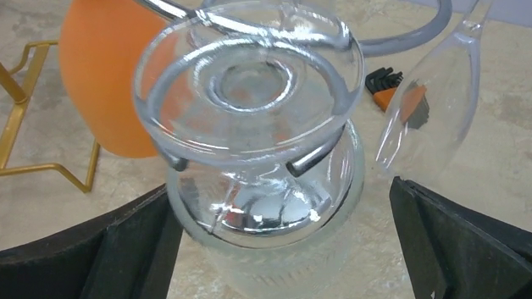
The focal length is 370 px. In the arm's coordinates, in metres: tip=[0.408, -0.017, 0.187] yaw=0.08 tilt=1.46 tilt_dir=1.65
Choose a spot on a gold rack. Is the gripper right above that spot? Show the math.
Gold rack: pixel (19, 92)
Going straight down, the gripper lands at: (288, 276)
Offset right in the picture ≈ -0.233 m
Offset up in the picture ≈ 0.133 m
Picture right, in the arm's axes = (cos(yaw), sin(yaw)) = (cos(0.08), sin(0.08)) = (0.997, 0.080)
Picture up, in the arm's axes = (-sin(yaw), cos(yaw)) = (-0.080, 0.997)
Move = offset right × picture right + offset up × picture up = -0.233 × (0.997, 0.080) + 0.133 × (-0.080, 0.997) = (-0.243, 0.114) m
Goal = tip + move = (0.408, -0.017) + (-0.243, 0.114) = (0.165, 0.097) m
Length of the move = √((-0.243)² + 0.114²) = 0.268 m
Lined up (within 0.02 m)? 0.268 ≥ 0.02, so no
